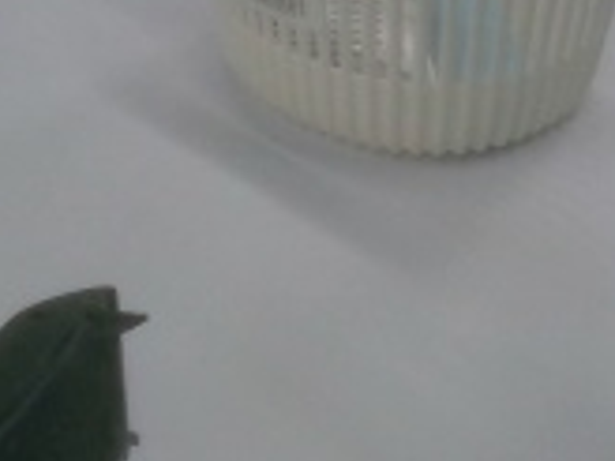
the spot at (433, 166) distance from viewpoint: 27.9 centimetres
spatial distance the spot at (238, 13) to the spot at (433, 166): 8.4 centimetres
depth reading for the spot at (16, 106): 32.0 centimetres
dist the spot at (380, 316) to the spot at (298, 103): 9.2 centimetres
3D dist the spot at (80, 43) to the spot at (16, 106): 4.9 centimetres
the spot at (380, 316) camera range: 23.1 centimetres
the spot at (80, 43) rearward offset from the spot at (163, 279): 10.7 centimetres
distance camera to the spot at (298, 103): 28.8 centimetres
